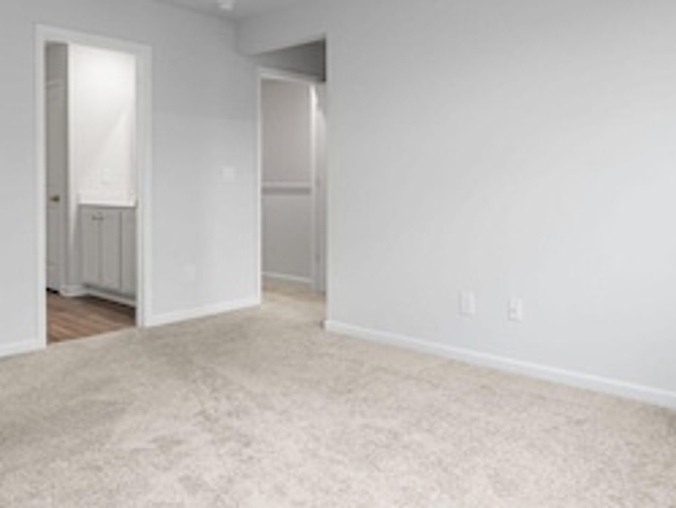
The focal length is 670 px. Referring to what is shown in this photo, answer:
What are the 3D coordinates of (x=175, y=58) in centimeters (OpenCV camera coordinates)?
(-122, -148, 486)

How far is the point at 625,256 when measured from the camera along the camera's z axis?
3300 millimetres

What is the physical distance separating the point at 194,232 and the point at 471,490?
336 cm

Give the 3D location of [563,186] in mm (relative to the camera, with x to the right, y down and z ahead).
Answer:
(1164, -369, 3478)

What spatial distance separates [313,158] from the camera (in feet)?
21.5

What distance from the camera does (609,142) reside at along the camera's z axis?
3.29 m

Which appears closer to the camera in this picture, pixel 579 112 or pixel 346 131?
pixel 579 112

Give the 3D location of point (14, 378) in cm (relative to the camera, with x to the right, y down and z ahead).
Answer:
(-174, 65, 362)

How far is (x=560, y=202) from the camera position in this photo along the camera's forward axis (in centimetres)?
350

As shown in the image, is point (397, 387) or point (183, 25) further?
point (183, 25)

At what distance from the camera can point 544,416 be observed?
3078 mm

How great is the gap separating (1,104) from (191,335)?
6.24ft

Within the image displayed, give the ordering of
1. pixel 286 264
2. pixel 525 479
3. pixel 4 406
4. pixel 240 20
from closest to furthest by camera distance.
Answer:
pixel 525 479, pixel 4 406, pixel 240 20, pixel 286 264

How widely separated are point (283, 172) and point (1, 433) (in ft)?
14.6

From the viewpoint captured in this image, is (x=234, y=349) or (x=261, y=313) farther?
(x=261, y=313)

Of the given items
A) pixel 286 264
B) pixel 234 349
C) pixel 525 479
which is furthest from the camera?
pixel 286 264

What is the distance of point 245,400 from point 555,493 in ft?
4.94

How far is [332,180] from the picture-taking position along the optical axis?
4.62 m

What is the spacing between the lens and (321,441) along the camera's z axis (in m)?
2.77

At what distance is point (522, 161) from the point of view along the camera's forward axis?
143 inches

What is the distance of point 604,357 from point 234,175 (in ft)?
10.4

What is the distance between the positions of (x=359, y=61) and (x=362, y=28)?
0.70 ft

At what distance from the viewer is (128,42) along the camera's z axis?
4.53 metres
